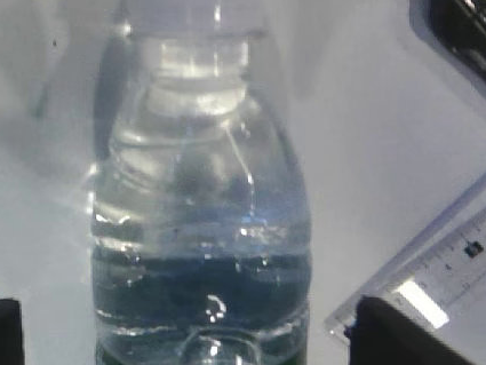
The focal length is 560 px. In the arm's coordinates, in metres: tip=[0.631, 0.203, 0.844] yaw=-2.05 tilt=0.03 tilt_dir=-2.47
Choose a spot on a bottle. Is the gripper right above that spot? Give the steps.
Bottle: at (201, 221)
Where the gripper would land: (186, 303)
Offset right in the picture ≈ 0.004 m
Offset up in the picture ≈ 0.019 m
Picture right, in the arm's axes = (cos(yaw), sin(yaw)) = (cos(-2.05), sin(-2.05)) = (-0.461, -0.887)
Picture up, in the arm's axes = (-sin(yaw), cos(yaw)) = (0.887, -0.461)
Move = offset right * picture right + offset up * picture up = 0.004 * (-0.461, -0.887) + 0.019 * (0.887, -0.461) = (0.015, -0.012) m
Goal = tip + move = (0.631, 0.203) + (0.015, -0.012) = (0.646, 0.191) m
Length of the move = sqrt(0.015^2 + (-0.012)^2) = 0.019 m
Lined up (within 0.02 m)? 0.019 < 0.02, so yes
